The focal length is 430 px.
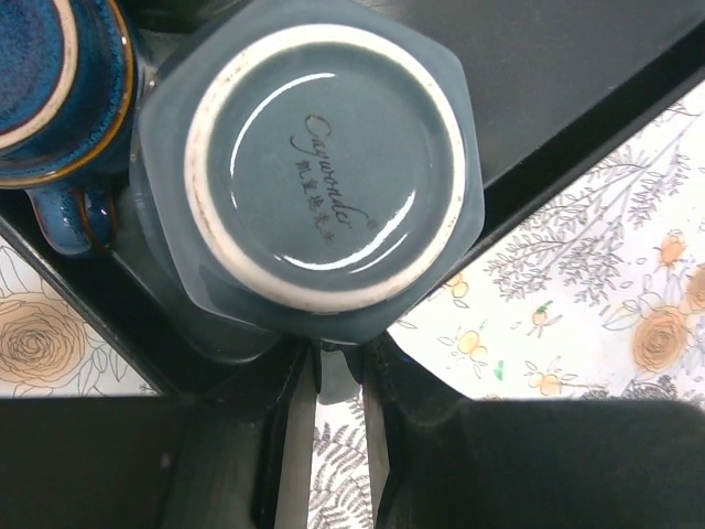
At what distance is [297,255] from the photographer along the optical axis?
0.246ft

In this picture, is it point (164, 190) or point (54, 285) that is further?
point (54, 285)

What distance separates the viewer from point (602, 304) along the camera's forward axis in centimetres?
24.0

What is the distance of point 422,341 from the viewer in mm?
217

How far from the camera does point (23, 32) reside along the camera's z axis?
3.47 inches

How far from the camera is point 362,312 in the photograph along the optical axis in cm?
8.0

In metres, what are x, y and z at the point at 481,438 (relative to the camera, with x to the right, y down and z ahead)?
(0.010, 0.013, 0.032)

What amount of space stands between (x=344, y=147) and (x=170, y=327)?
139mm

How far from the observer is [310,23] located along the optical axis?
2.64 inches

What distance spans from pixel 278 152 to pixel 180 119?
16mm

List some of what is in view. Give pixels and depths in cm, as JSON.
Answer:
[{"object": "dark blue cup", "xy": [44, 77], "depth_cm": 9.0}, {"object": "grey-blue mug", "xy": [321, 177], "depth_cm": 7.5}]

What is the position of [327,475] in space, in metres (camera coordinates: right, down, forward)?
(-0.008, 0.106, 0.221)

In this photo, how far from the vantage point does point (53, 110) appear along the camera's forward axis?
9.1 cm

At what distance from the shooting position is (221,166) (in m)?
0.070

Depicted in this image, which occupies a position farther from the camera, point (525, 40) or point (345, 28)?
point (525, 40)

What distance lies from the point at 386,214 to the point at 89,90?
74mm

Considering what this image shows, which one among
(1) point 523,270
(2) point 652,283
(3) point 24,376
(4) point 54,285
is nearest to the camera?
(4) point 54,285

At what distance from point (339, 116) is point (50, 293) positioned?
158 mm
